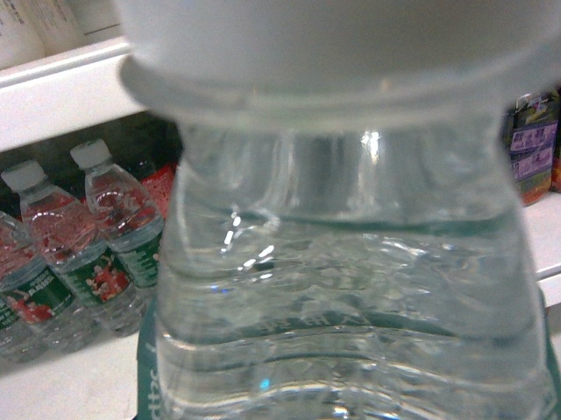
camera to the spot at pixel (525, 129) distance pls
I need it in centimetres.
36.2

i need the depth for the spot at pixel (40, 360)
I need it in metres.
0.425

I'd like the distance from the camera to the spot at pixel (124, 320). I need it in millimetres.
407

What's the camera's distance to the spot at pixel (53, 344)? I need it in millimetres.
410

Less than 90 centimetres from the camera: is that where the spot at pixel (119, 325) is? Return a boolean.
true

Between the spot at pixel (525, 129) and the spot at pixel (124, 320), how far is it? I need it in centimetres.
49.1

